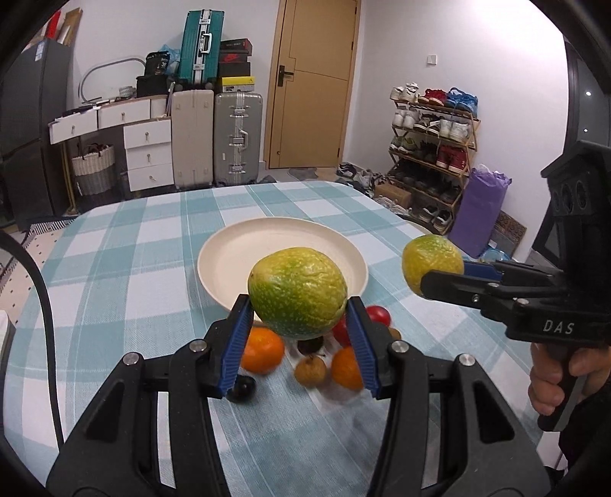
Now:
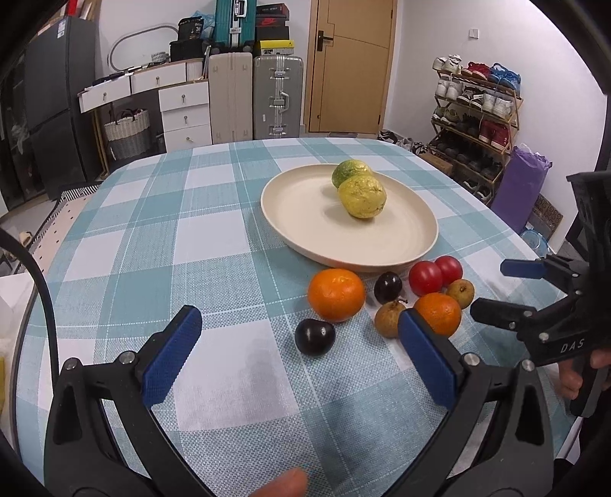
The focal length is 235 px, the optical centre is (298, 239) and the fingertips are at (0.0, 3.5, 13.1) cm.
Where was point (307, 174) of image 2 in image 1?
[245, 230]
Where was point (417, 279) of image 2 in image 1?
[340, 331]
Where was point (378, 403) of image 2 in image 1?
[303, 443]
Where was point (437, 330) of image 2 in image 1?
[350, 385]
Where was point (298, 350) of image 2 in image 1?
[228, 398]
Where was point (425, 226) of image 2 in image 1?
[356, 273]
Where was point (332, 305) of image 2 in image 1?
[252, 360]
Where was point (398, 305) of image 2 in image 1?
[315, 360]
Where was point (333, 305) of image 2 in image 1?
[253, 360]
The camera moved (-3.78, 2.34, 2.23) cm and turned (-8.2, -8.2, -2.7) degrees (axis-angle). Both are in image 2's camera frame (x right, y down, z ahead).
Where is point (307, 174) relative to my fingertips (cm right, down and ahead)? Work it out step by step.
Same point in image 1: (245, 230)
Lens distortion: small
Corrected for the turn = (245, 230) rotated by (8.2, 8.2, 2.7) degrees = (280, 195)
Disparity in x = 280 - 307 = -27 px
Pixels from centre = 280 - 298 = -18 px
Depth = (focal length · move right - pixels from centre · move ahead) / disparity = (235 · (-3.78) - (-18) · 2.23) / (-27) = (-888.3 - (-40.14)) / (-27) = -848.16 / (-27) = 31.4 cm
Right of the camera ≈ 1.1 cm
Down from the camera ≈ -8.8 cm
Offset = (right, down, depth) - fingertips = (1.1, -8.8, 31.4) - (0.0, 3.5, 13.1) = (1.1, -12.3, 18.3) cm
Between the fingers? no
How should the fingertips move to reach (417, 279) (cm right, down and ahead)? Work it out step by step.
Same point in image 1: (340, 331)
Lens distortion: too large to triangulate
Estimated depth ≈ 17.5 cm
Right of the camera ≈ 9.9 cm
Down from the camera ≈ 3.3 cm
Offset = (right, down, depth) - fingertips = (9.9, 3.3, 17.5) - (0.0, 3.5, 13.1) = (9.9, -0.2, 4.4) cm
Between the fingers? no
